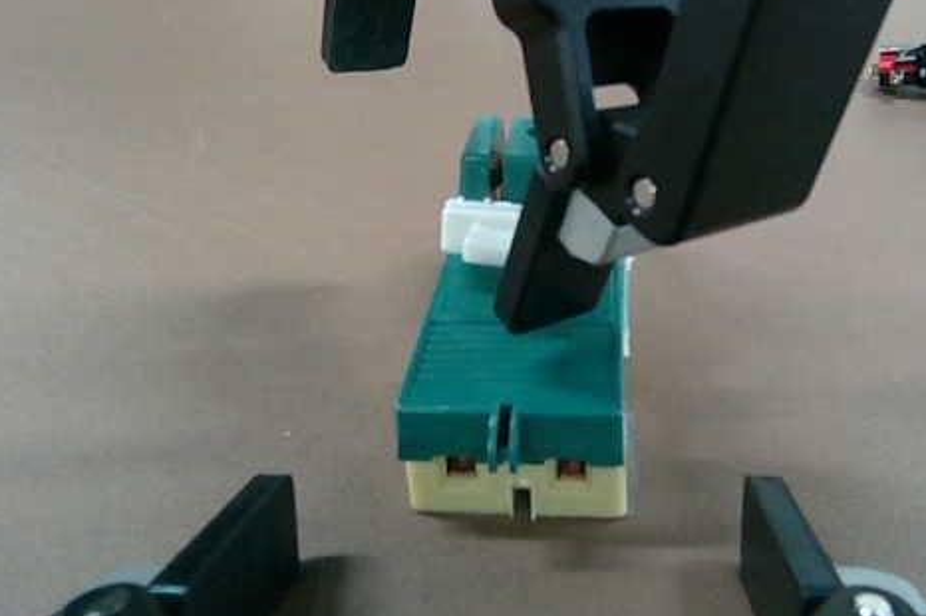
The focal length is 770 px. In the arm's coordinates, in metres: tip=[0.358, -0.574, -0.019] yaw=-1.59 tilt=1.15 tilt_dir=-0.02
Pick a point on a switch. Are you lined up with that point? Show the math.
Switch: at (523, 372)
Where the gripper would land if lowered vertically: (518, 522)
Error right in the image ≈ 0.002 m
Error up in the image ≈ 0.006 m
Image right, in the arm's axes = (cos(yaw), sin(yaw)) = (cos(-1.59), sin(-1.59)) = (-0.019, -1.000)
Image up, in the arm's axes = (-sin(yaw), cos(yaw)) = (1.000, -0.019)
Move = error right × image right + error up × image up = 0.002 × (-0.019, -1.000) + 0.006 × (1.000, -0.019) = (0.006, -0.002) m
New position = tip + move = (0.358, -0.574) + (0.006, -0.002) = (0.364, -0.576) m
Length of the move = √(0.006² + (-0.002)²) = 0.006 m
Lined up (within 0.02 m)? 0.006 < 0.02, so yes
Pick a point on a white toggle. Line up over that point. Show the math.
White toggle: at (477, 225)
Where the gripper would land if lowered vertically: (518, 522)
Error right in the image ≈ -0.009 m
Error up in the image ≈ 0.039 m
Image right, in the arm's axes = (cos(yaw), sin(yaw)) = (cos(-1.59), sin(-1.59)) = (-0.019, -1.000)
Image up, in the arm's axes = (-sin(yaw), cos(yaw)) = (1.000, -0.019)
Move = error right × image right + error up × image up = -0.009 × (-0.019, -1.000) + 0.039 × (1.000, -0.019) = (0.039, 0.008) m
New position = tip + move = (0.358, -0.574) + (0.039, 0.008) = (0.397, -0.566) m
Length of the move = √(0.039² + 0.008²) = 0.040 m
Lined up before the move (within 0.02 m)? 0.040 ≥ 0.02, so no
